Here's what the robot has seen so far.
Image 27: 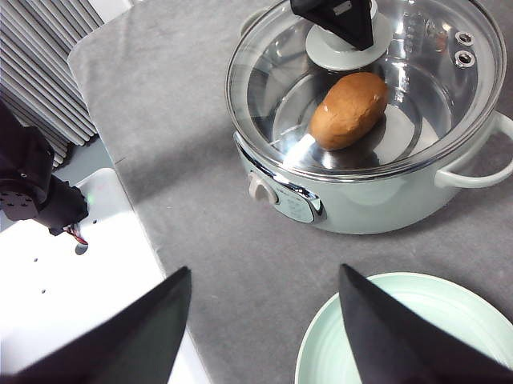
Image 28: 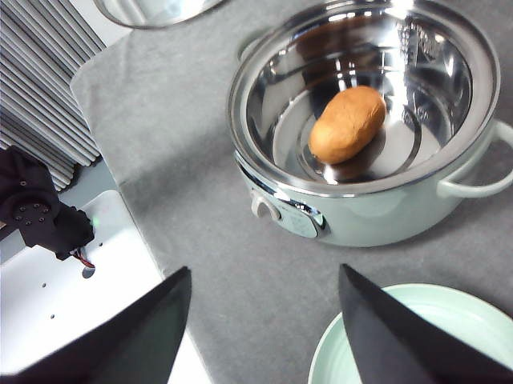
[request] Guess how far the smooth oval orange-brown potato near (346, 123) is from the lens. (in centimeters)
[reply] approx. 35.3 centimetres
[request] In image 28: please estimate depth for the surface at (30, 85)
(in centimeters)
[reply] approx. 130.1 centimetres
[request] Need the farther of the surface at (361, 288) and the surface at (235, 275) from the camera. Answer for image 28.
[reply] the surface at (235, 275)
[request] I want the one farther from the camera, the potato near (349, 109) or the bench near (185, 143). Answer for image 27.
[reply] the bench
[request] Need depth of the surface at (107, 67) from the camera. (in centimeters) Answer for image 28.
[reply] approx. 68.3 centimetres
